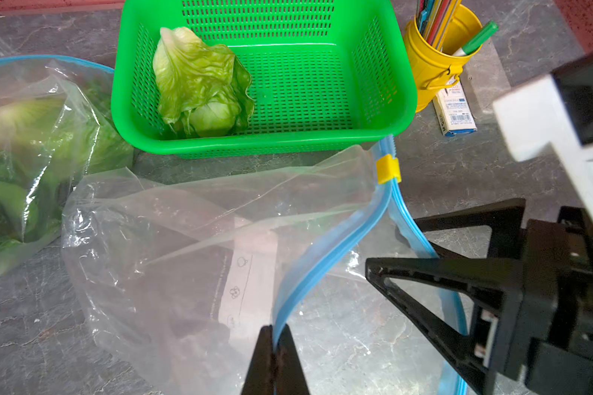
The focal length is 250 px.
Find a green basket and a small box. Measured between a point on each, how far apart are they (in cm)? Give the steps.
Green basket: at (310, 30), depth: about 43.4 cm
Small box: at (455, 117), depth: about 41.0 cm
Gap across the image: about 27.5 cm
Depth gap = 43.4 - 41.0 = 2.4 cm
Distance = sqrt(gap across the image^2 + depth gap^2) = sqrt(27.5^2 + 2.4^2) = 27.6 cm
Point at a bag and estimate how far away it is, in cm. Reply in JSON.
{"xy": [11, 145], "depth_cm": 22.7}
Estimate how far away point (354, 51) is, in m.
0.428
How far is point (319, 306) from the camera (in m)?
0.334
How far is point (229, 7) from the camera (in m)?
0.393
